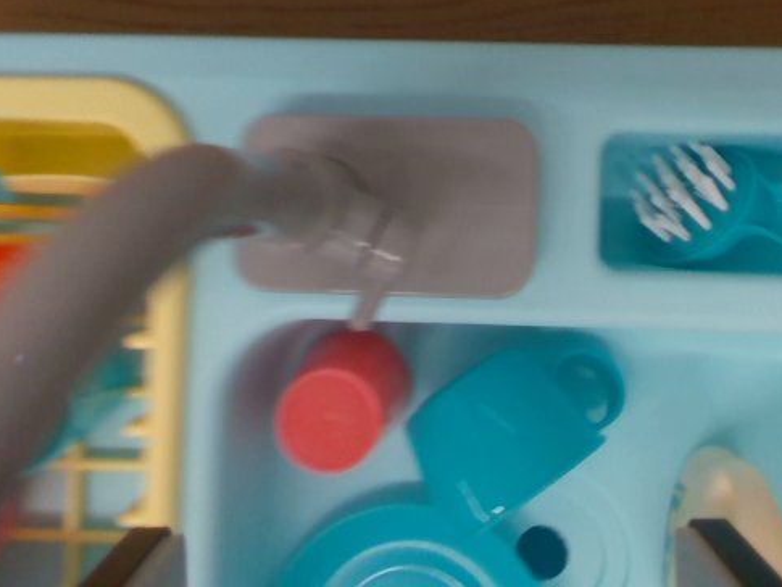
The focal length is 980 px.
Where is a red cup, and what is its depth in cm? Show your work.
Pixel: (352, 386)
Opposite edges: (301, 369), (382, 434)
Apparent size = √((382 - 301)² + (434 - 369)²) = 104 px
Actual size ≈ 3.1 cm
Distance = focal length · actual size / apparent size = 980 · 3.1 / 104 = 29.2 cm
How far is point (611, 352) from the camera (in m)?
0.339
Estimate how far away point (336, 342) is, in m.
0.325
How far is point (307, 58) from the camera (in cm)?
28.3
